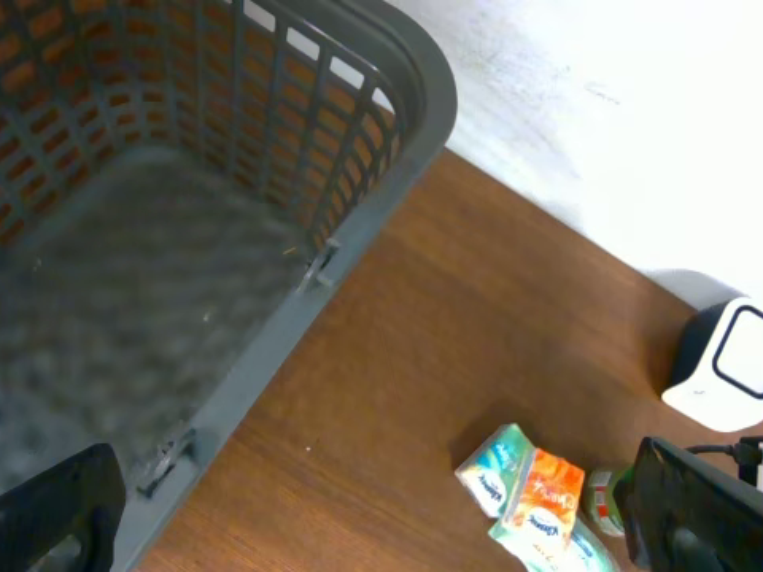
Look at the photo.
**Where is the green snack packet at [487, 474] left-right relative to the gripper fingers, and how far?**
right 3.8 inches

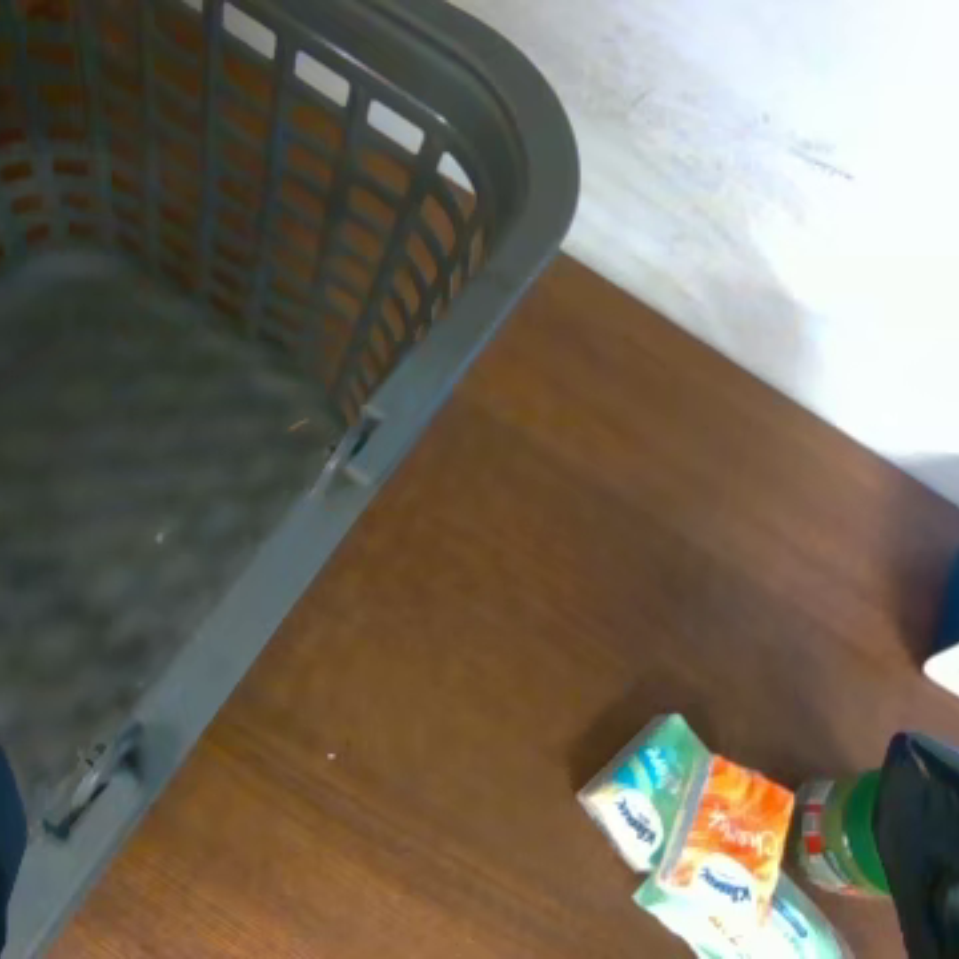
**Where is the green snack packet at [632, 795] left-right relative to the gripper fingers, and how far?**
right 3.8 inches

